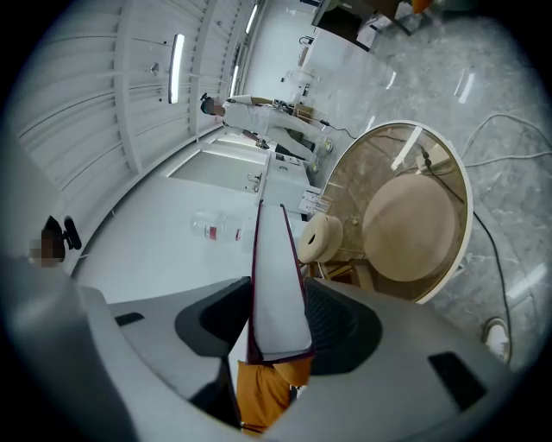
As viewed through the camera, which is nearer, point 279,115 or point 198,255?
point 198,255

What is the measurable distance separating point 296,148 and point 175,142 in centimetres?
302.5

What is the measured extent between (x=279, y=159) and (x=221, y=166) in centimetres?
165.4

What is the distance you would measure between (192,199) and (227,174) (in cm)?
124.8

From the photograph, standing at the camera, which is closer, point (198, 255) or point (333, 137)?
point (198, 255)

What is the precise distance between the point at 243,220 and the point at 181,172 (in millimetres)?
2449

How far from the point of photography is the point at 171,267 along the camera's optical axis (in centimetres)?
106.2

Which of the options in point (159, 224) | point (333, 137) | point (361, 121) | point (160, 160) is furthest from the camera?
point (160, 160)

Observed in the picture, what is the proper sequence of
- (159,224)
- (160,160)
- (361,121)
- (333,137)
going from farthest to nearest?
(160,160) → (333,137) → (159,224) → (361,121)

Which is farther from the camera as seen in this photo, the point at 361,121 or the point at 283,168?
the point at 283,168

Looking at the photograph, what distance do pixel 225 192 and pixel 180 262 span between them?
1257 mm

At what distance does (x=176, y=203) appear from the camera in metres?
1.592

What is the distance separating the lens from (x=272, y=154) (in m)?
2.218

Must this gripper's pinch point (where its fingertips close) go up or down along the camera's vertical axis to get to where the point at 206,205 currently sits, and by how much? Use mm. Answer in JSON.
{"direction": "up", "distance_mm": 261}

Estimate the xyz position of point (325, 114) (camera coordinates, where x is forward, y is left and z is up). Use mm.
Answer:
(2025, -914, 2015)

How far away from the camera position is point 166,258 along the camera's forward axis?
1099 mm

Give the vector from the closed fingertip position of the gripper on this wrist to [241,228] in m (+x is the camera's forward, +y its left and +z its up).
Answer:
(0.970, 0.295, -0.020)

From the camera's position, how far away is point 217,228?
108.4 cm

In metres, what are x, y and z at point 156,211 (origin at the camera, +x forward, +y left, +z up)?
(1.405, 1.652, 0.105)

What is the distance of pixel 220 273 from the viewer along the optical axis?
3.877 feet

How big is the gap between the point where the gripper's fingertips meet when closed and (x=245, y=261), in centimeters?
133.5

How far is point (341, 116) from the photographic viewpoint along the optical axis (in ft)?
4.742

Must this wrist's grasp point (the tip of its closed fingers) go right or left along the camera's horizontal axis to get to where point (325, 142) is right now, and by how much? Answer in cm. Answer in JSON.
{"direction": "right", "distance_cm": 70.4}

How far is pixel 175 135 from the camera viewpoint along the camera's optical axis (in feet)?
7.851

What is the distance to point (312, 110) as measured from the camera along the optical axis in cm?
293.5

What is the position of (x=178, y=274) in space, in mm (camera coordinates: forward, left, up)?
(1040, 973, -541)

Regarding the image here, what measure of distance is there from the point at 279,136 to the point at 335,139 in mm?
772
